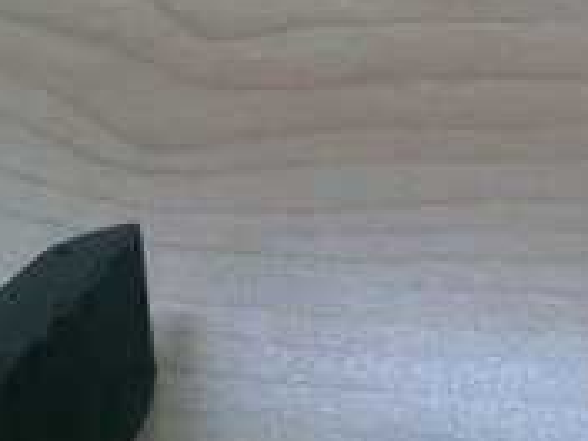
Query: From the camera, how far is the point at (228,108)? Reply in plain English.
Result: In this image, the depth of the point at (228,108) is roughly 5.0 inches.
Query: Depth to the point at (352,395), please. Reply in plain English.
Result: The z-distance from the camera to the point at (352,395) is 4.0 inches.
Query: Is the point at (98,78) nearer the camera than the point at (576,225) is? (yes/no)
Result: No
Query: What is the distance between the camera and the point at (435,78)? Reply in plain English.
Result: From where the picture was taken, the point at (435,78) is about 4.9 inches away.
Query: What depth does the camera see the point at (95,148) at? Reply in plain English.
Result: From the look of it, the point at (95,148) is 5.0 inches from the camera.
